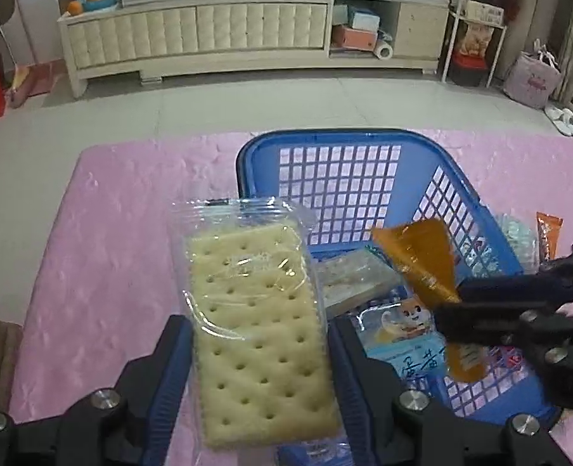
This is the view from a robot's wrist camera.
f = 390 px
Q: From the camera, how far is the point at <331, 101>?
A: 1.460 m
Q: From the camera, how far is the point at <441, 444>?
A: 0.064 m
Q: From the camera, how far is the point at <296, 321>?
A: 0.117 m
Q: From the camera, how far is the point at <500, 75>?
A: 1.673 m
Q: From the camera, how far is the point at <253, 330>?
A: 0.115 m
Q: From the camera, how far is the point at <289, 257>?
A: 0.129 m
